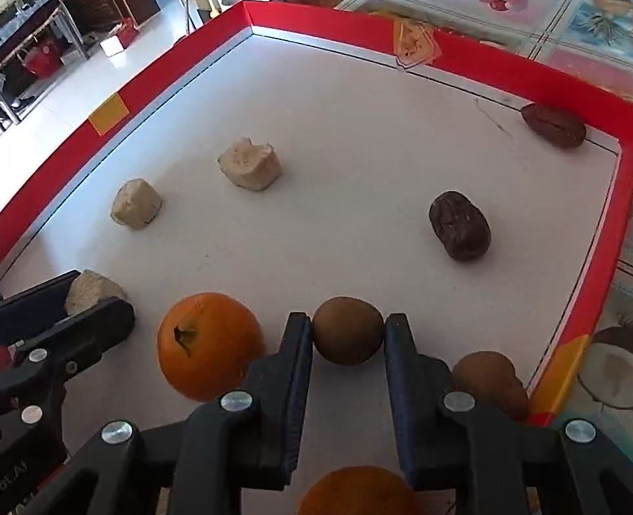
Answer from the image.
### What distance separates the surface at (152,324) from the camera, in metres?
0.154 m.

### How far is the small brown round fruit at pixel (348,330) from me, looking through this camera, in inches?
4.5 in.

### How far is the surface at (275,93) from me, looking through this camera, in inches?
8.4 in.

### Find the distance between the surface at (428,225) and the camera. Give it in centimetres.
14.8 cm.

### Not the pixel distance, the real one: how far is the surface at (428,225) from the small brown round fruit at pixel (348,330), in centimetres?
5.8 cm.

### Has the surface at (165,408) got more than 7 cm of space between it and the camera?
Yep.

